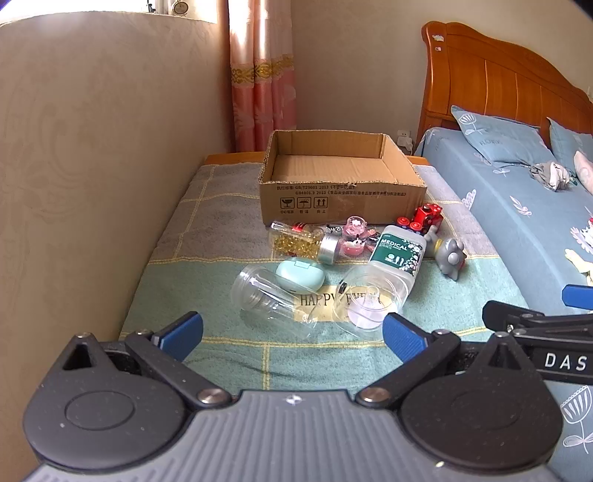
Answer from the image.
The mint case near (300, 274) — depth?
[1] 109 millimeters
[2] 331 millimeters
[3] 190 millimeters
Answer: 2
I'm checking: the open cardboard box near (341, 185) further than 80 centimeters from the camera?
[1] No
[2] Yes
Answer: 1
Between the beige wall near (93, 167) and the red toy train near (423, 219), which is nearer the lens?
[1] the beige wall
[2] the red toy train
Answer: 1
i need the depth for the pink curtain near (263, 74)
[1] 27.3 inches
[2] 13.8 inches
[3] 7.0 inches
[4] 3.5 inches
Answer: 1
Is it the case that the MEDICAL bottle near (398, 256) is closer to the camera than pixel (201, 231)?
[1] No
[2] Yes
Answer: 2
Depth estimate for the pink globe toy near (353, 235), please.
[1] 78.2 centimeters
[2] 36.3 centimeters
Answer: 2
